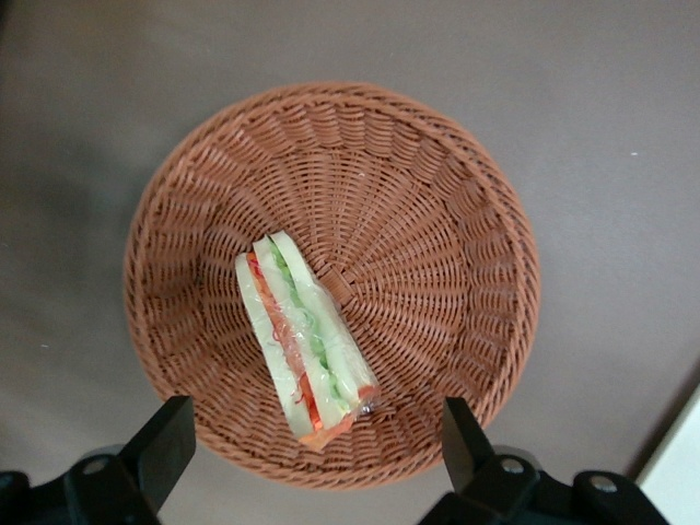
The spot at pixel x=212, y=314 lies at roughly 34.5 centimetres from the camera.
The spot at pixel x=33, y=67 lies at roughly 33.4 centimetres from the camera.
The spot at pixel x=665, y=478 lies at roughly 36.0 centimetres from the camera.
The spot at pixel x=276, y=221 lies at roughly 32.9 centimetres from the camera.
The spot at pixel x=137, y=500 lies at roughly 8.6 centimetres from the camera.
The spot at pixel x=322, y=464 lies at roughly 32.3 centimetres from the camera.
